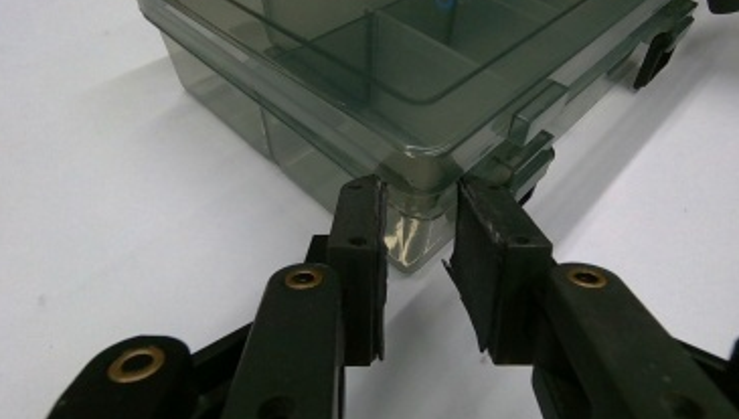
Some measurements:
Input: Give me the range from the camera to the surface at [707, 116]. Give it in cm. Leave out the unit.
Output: 18.1
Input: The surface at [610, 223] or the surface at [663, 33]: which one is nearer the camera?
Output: surface at [610, 223]
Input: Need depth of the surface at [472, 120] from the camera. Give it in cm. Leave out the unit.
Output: 9.2
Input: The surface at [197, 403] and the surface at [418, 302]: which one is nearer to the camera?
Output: surface at [197, 403]
